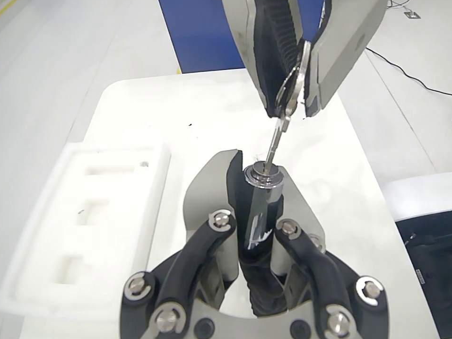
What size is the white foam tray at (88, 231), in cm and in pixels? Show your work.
Real size ≈ 28.6 cm
Edges: (58, 318), (122, 147)
Size in pixels = √((122 - 58)² + (318 - 147)²) = 183 px
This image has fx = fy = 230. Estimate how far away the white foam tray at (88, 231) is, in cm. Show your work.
Depth = focal length · real size / size in pixels = 230 · 28.6 / 183 = 35.9 cm
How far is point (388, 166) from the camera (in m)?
1.15
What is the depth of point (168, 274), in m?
0.07
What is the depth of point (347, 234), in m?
0.37
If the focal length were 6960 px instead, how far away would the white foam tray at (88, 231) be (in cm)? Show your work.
Depth = focal length · real size / size in pixels = 6960 · 28.6 / 183 = 1087.7 cm
